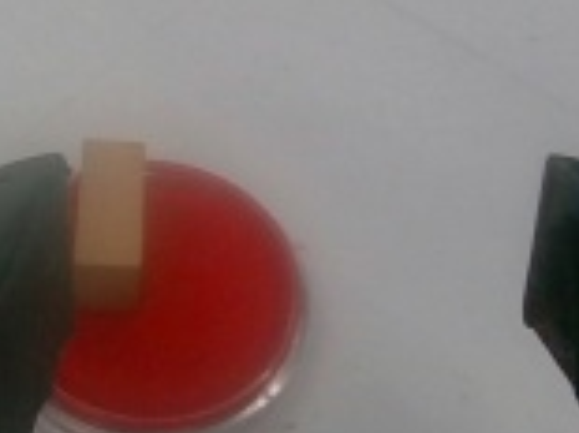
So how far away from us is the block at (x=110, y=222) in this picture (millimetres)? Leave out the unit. 181
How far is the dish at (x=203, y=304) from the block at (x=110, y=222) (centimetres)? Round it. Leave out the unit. 3
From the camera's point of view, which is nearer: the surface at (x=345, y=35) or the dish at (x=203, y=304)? dish at (x=203, y=304)
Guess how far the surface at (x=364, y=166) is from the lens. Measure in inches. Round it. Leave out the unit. 10
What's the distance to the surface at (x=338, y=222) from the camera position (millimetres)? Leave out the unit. 242
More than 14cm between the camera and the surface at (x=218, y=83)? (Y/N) Y
